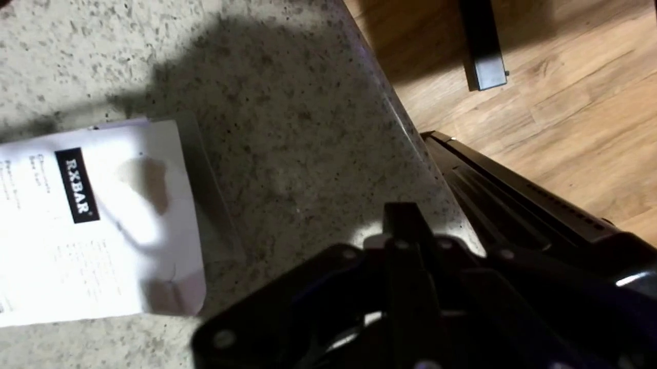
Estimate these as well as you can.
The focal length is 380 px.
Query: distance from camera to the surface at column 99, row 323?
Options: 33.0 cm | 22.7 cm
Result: 33.0 cm
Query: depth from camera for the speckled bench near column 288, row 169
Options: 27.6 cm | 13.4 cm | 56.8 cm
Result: 27.6 cm
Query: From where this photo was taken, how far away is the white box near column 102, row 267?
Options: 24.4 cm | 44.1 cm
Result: 24.4 cm
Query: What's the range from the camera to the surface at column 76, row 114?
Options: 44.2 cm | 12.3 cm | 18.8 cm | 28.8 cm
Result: 28.8 cm
